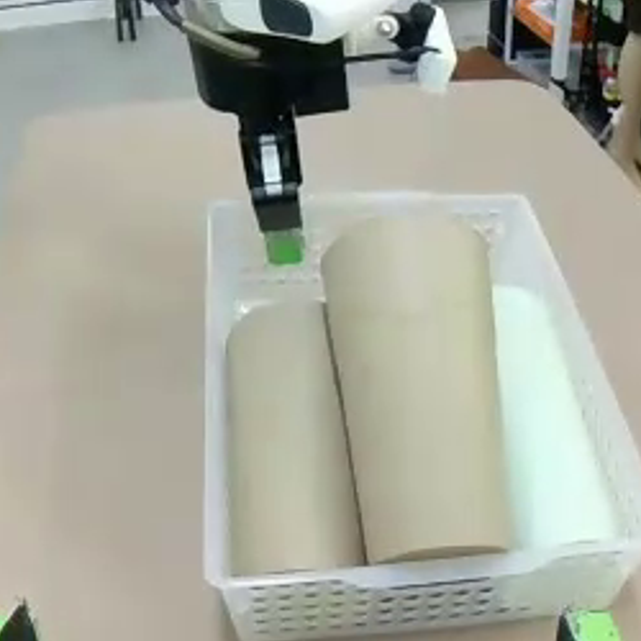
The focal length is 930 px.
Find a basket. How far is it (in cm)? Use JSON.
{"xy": [537, 580], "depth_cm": 41.1}
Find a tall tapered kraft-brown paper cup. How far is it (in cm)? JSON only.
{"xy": [406, 278], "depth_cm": 42.3}
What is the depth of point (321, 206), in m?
0.592
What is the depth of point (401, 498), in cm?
39.0
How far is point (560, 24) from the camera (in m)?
2.752
